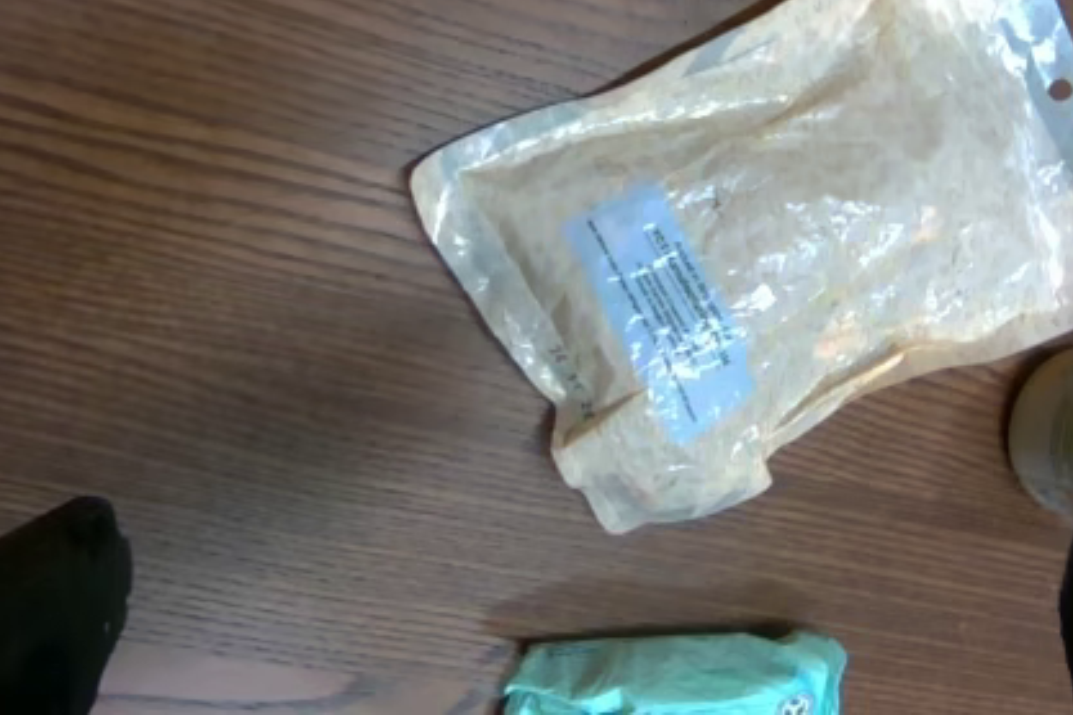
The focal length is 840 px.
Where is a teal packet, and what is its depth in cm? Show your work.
Location: (685, 675)
Edges: (515, 673), (840, 673)
Span in the image = 840 − 515 = 325 px
Real span ≈ 11.2 cm
Distance from the camera = focal length × real span ÷ span in the image = 840 × 11.2 ÷ 325 = 28.9 cm
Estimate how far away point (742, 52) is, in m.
0.268
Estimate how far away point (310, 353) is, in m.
0.262
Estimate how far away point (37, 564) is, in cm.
8.0
